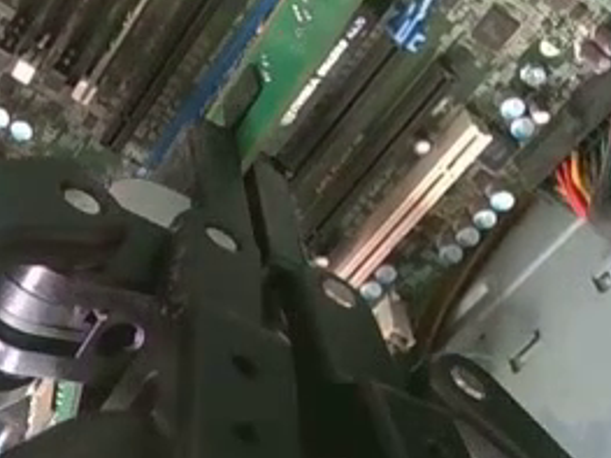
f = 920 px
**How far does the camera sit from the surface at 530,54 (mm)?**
325 mm

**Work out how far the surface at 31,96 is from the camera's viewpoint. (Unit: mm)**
324 mm

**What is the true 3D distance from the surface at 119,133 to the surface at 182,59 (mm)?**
35 mm

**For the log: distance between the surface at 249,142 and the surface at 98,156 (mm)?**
189 mm

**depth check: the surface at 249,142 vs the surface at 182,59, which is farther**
the surface at 182,59

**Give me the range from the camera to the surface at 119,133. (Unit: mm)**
323 mm

